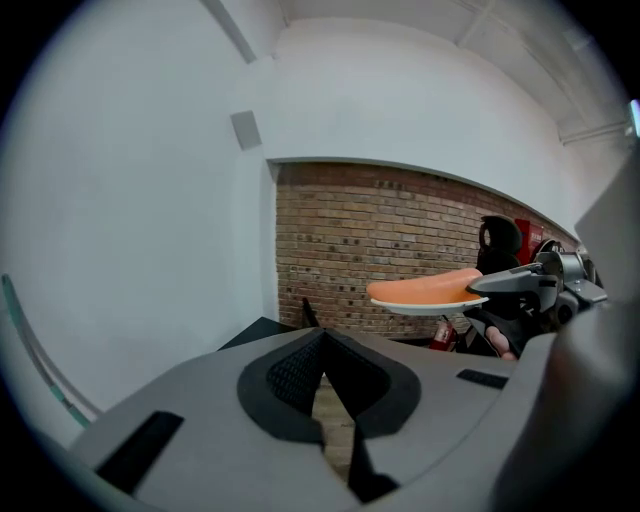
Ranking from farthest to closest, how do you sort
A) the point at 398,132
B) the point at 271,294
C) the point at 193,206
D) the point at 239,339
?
the point at 271,294 → the point at 398,132 → the point at 239,339 → the point at 193,206

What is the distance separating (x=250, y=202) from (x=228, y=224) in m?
0.180

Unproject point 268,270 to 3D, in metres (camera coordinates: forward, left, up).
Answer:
(0.992, 0.357, -0.100)

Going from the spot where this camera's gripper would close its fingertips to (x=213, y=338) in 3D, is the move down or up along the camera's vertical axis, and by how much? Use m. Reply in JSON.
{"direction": "down", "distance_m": 0.323}

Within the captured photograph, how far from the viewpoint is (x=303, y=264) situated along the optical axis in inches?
41.91

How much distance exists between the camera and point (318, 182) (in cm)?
94.4

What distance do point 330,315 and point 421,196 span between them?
3.617 feet

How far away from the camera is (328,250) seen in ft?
3.379

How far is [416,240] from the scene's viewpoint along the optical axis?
0.963 meters

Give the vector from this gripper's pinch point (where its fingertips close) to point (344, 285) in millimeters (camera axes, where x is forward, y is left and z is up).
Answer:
(962, -161, -161)

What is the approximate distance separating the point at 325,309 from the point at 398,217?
33.59 inches

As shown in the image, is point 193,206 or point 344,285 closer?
point 193,206

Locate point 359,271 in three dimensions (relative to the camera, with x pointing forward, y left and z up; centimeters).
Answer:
(104.1, -27.1, -11.1)

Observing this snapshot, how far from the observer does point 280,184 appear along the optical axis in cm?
96.6

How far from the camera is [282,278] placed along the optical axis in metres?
1.101

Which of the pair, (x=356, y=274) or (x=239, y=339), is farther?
(x=356, y=274)

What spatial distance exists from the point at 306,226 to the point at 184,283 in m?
0.759

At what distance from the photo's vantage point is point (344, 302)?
1099mm

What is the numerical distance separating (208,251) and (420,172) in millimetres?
1357

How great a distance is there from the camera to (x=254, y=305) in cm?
91.0

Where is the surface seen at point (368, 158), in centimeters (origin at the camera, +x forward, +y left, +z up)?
(75.5, -27.1, 55.7)

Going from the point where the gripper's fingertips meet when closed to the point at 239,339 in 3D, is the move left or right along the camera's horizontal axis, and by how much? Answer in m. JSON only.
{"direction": "left", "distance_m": 0.380}

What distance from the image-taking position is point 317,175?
93.4cm

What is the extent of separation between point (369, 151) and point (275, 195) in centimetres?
66.2

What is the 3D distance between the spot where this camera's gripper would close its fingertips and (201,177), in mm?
777

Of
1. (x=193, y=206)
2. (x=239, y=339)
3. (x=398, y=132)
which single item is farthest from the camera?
(x=398, y=132)

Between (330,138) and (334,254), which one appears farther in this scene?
(334,254)
